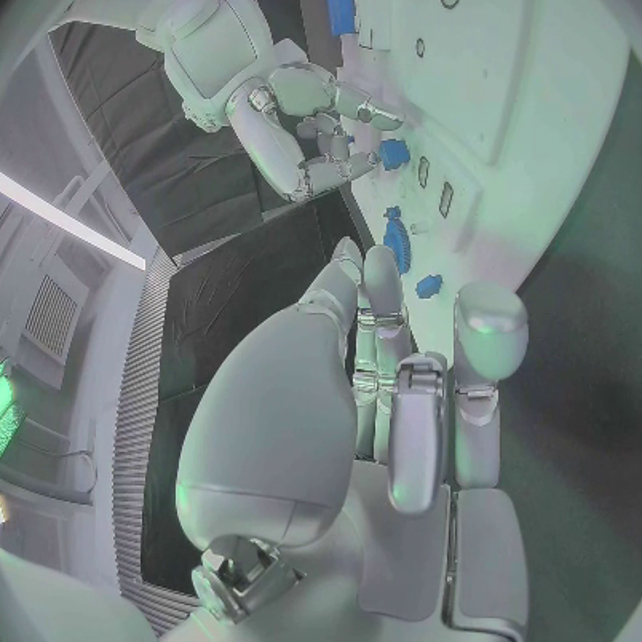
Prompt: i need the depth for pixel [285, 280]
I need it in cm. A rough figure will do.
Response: 108cm

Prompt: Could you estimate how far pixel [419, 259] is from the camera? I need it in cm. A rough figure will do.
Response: 23cm

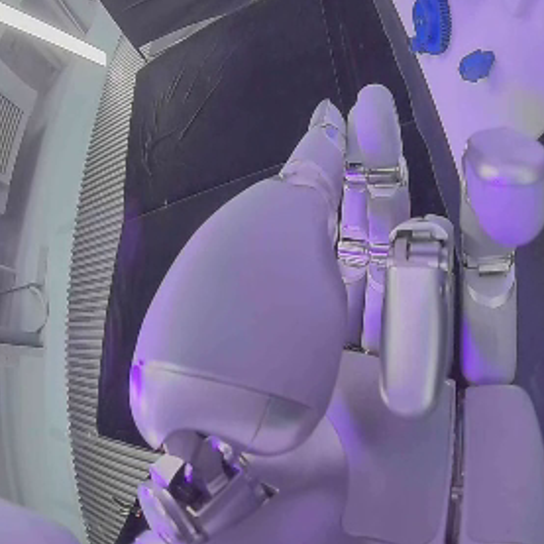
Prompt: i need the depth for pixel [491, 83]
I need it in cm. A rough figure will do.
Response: 13cm

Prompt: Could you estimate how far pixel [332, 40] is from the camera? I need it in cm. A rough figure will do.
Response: 83cm

